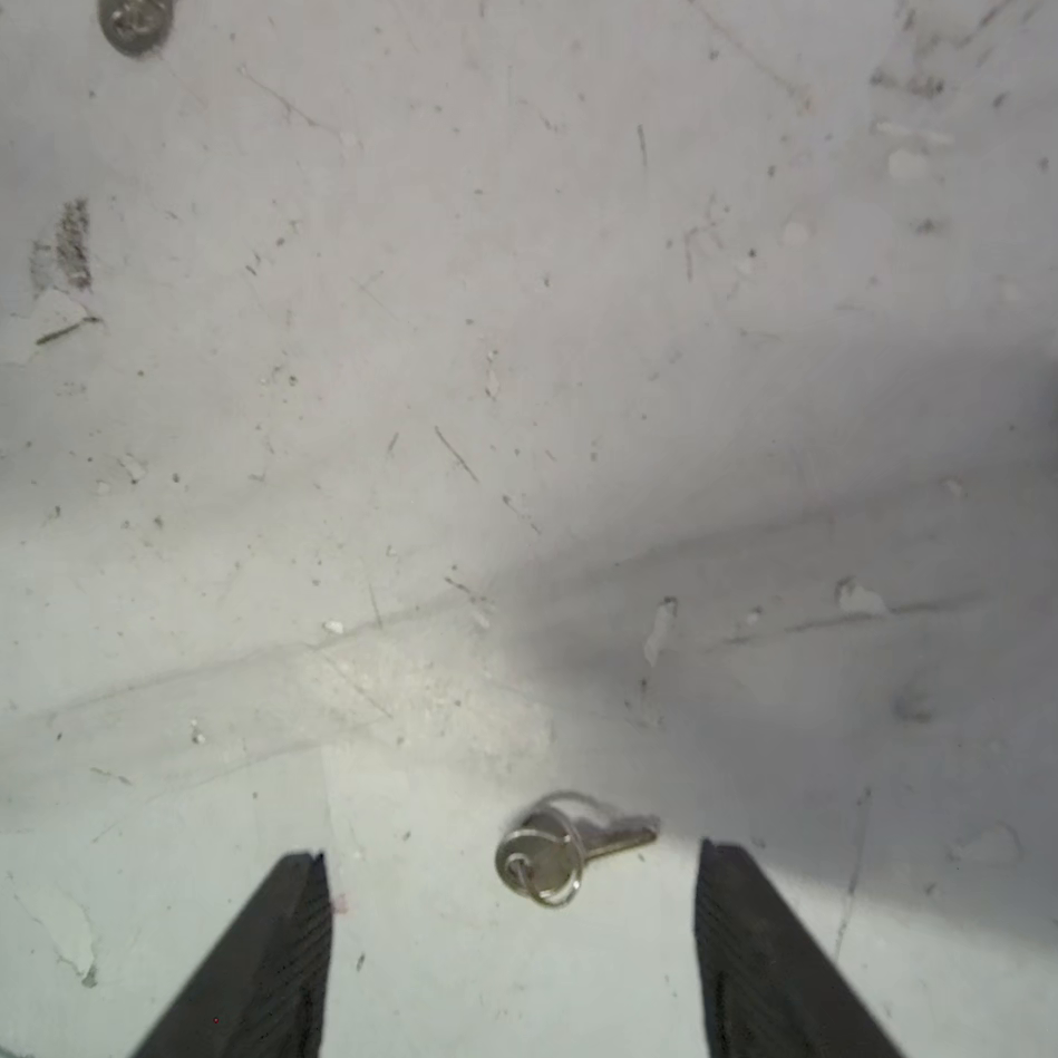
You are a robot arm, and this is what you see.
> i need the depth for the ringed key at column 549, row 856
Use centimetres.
roughly 14.0 cm
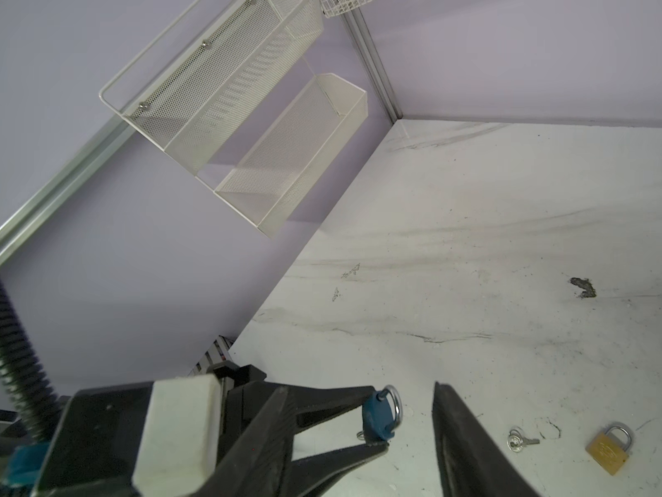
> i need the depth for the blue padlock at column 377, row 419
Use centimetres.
roughly 16.7 cm
